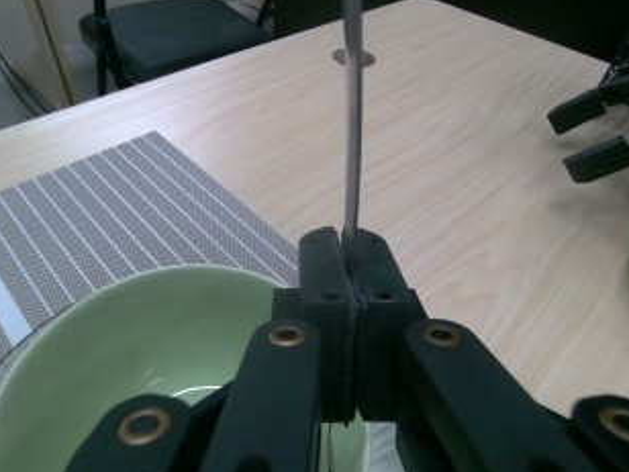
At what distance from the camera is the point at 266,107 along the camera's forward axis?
0.411 m

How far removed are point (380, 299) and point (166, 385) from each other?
15.0 cm

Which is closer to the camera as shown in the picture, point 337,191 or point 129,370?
point 129,370

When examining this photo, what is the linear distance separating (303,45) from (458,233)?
1.033 ft

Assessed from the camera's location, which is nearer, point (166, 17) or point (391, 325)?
point (391, 325)

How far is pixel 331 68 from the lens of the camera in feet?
1.564

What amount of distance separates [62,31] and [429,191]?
1366 mm

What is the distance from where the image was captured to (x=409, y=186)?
13.71 inches

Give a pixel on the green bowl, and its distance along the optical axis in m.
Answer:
(109, 338), 0.172 m

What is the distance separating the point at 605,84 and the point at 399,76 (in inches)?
7.41

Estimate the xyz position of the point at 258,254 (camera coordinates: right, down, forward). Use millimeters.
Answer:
(-37, 12, 286)

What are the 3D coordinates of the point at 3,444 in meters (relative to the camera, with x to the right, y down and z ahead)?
(-0.097, 0.065, 0.132)

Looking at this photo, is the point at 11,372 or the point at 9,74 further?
the point at 9,74

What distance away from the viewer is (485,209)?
1.111ft

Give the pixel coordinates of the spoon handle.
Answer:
[352, 133]

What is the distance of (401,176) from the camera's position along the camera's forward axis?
0.356 m

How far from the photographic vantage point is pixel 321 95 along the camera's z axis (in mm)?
436

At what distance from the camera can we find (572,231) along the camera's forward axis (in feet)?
1.082

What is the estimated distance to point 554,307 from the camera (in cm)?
27.9
